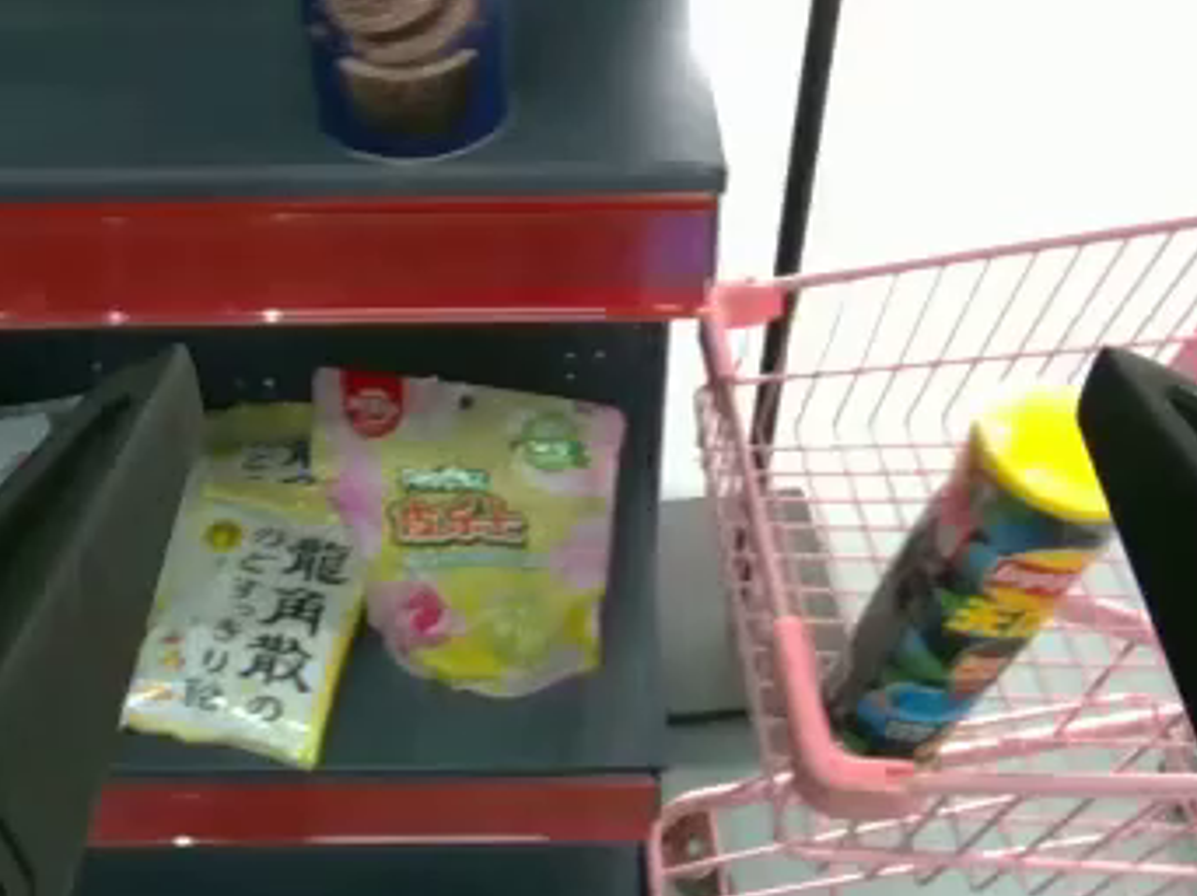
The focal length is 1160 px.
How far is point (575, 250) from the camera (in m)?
0.37
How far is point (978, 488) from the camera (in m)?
0.45
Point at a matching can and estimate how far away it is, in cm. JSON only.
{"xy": [981, 582], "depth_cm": 46.7}
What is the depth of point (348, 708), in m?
0.71
